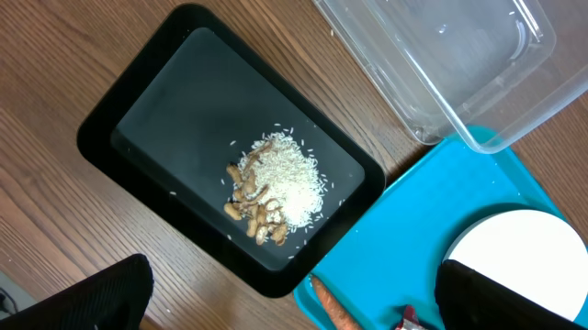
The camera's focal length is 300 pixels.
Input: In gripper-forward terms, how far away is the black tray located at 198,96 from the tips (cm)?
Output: 25.0
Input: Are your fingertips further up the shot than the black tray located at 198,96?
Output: no
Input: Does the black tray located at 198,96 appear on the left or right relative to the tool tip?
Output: left
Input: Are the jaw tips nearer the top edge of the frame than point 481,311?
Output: yes
